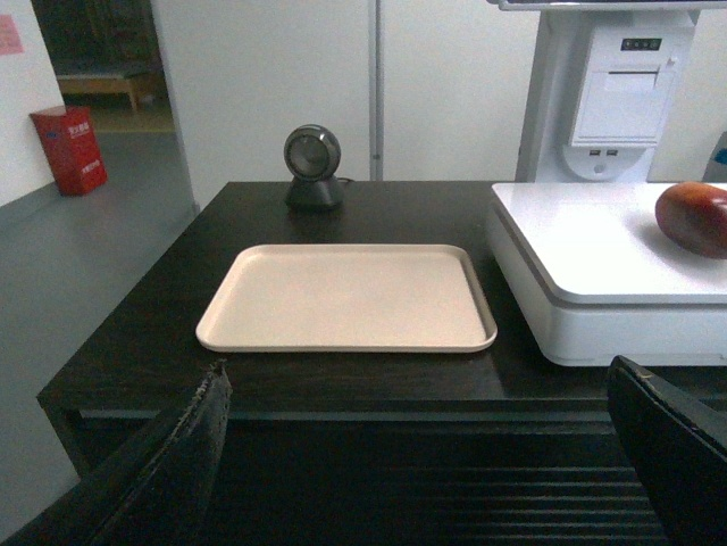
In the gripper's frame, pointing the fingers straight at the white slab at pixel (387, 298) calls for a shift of 0.009 metres right and 0.213 metres down.
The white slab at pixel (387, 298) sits 0.424 metres from the gripper's fingertips.
